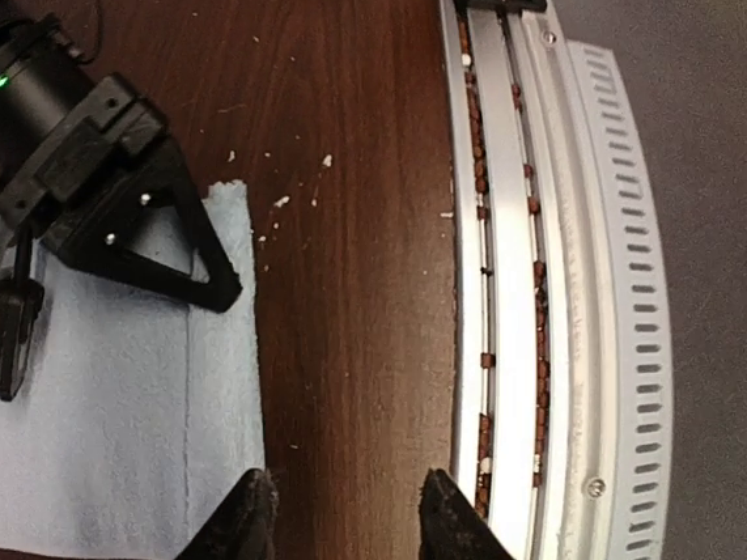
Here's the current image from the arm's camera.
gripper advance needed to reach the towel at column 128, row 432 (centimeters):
7
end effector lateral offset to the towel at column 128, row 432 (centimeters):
left 10
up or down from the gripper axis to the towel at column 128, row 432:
down
